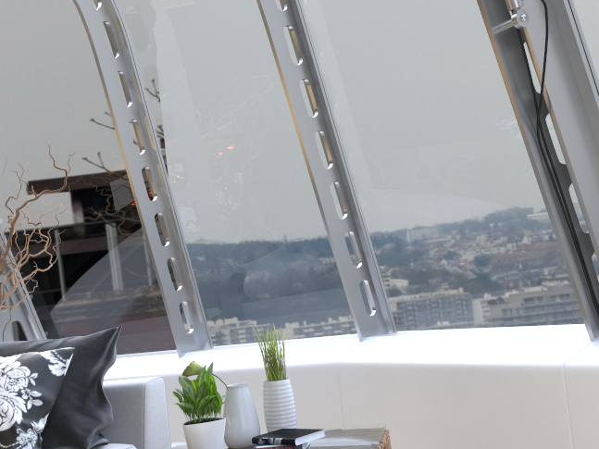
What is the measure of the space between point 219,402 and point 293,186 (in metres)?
1.98

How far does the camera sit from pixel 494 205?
389cm

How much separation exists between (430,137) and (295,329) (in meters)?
1.65

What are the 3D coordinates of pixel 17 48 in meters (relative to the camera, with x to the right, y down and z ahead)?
(-1.83, -1.14, 5.36)

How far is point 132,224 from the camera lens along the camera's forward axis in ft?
17.7

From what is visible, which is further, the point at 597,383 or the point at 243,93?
the point at 243,93

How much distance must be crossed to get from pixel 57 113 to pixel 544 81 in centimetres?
337

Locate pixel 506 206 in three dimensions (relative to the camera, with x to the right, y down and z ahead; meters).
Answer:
(0.97, -0.08, 3.83)

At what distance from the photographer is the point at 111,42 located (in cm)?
507

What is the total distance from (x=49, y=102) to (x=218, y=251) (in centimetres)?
149

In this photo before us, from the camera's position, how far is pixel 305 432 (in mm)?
3121

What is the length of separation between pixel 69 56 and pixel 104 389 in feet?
7.56

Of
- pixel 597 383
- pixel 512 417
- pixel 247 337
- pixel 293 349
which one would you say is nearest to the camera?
pixel 597 383

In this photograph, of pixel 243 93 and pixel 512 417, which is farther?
pixel 243 93

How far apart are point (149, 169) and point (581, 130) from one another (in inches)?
110

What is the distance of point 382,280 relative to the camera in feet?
15.6

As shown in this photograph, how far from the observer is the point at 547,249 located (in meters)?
3.72

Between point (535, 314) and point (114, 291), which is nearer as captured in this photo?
point (535, 314)

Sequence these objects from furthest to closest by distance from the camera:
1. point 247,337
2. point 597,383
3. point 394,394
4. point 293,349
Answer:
point 247,337, point 293,349, point 394,394, point 597,383

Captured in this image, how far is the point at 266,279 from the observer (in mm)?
5121

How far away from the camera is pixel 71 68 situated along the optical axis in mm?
5263

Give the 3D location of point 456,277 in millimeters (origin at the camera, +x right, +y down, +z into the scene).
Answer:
(819, 275, 4261)

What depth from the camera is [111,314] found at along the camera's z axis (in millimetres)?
5668
